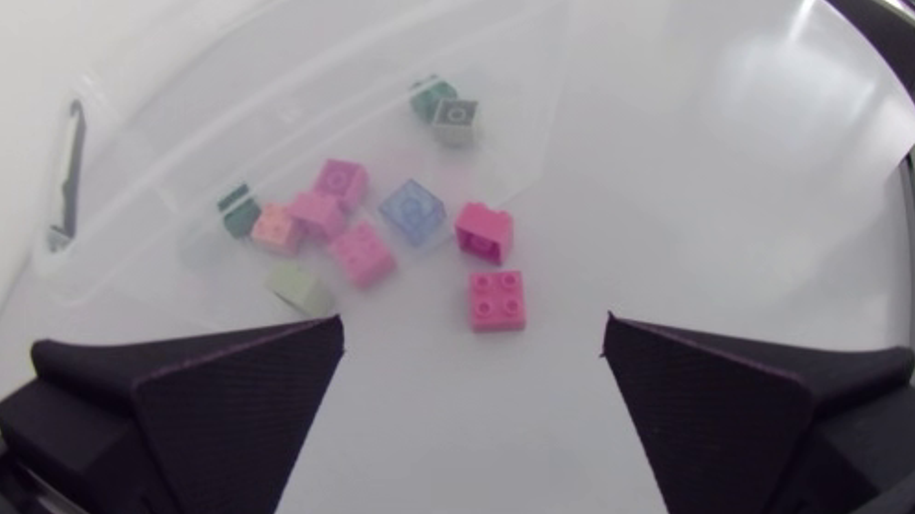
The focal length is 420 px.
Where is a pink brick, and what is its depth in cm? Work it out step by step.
Location: (496, 286)
Opposite edges: (498, 273), (498, 330)
Span in the image = 330 − 273 = 57 px
Actual span ≈ 3.4 cm
Distance = focal length × actual span ÷ span in the image = 420 × 3.4 ÷ 57 = 25.1 cm
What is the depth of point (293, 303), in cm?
21.9
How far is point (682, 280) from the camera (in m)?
0.253
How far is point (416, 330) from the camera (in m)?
0.252
